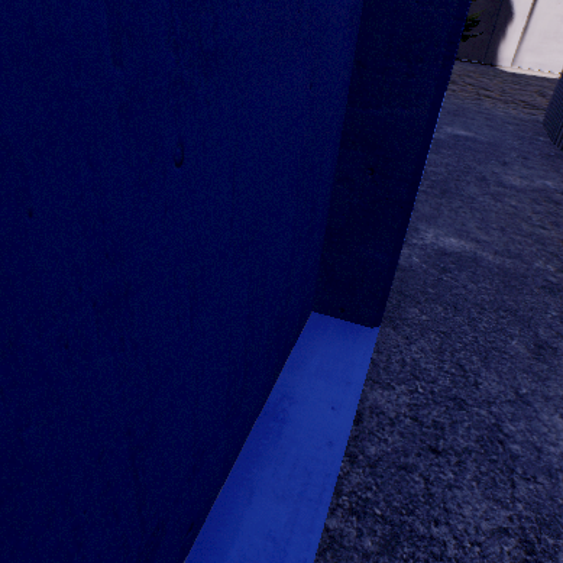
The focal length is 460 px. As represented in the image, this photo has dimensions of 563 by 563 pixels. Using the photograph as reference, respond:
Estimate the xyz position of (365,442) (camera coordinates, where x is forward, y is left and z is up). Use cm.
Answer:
(253, -46, -89)

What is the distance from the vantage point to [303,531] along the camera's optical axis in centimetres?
203

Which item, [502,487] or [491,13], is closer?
[502,487]

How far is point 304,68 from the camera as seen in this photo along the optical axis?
5.65ft

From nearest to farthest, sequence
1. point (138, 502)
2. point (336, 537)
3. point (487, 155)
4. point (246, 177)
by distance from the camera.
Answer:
1. point (138, 502)
2. point (246, 177)
3. point (336, 537)
4. point (487, 155)

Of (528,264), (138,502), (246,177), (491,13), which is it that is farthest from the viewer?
(491,13)

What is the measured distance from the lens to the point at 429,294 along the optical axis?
12.6 ft

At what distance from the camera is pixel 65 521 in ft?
3.10

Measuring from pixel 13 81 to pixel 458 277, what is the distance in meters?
4.04

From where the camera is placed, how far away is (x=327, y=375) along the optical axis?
2.88 metres

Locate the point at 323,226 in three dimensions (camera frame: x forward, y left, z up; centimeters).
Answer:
(295, -27, 34)

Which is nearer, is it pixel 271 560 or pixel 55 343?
pixel 55 343

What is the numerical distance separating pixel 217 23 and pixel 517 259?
14.0 ft

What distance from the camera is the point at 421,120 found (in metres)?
2.55

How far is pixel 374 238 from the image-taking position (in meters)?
2.98

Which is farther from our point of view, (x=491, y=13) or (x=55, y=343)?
(x=491, y=13)

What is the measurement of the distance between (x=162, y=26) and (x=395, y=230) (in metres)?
2.26

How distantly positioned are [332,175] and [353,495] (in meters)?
1.77

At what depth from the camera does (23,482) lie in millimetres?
786

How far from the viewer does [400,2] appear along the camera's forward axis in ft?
7.62

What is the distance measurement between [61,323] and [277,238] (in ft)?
4.12

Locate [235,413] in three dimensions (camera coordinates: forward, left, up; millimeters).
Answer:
(2040, 205, -588)

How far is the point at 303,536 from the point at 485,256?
3414mm
